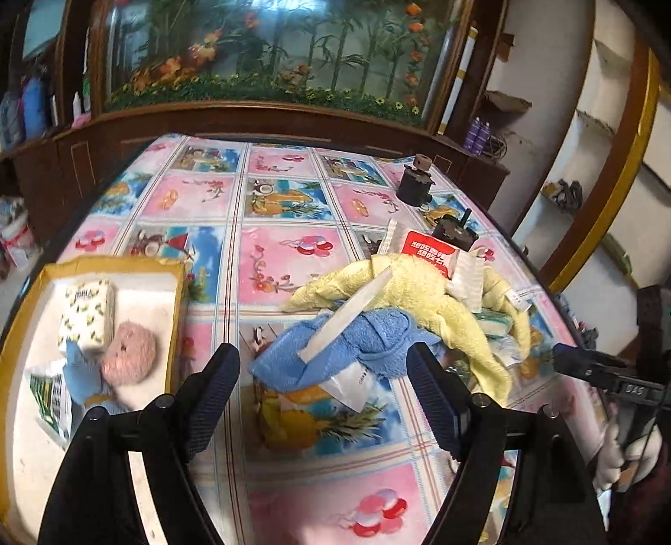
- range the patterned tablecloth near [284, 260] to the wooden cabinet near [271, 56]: 1215 millimetres
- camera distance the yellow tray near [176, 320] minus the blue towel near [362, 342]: -36 millimetres
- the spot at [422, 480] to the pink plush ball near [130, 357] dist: 247 millimetres
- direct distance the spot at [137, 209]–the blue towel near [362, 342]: 351 millimetres
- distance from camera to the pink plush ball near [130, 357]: 148 millimetres
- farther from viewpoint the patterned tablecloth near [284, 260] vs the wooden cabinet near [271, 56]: The wooden cabinet
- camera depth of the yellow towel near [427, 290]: 226 millimetres
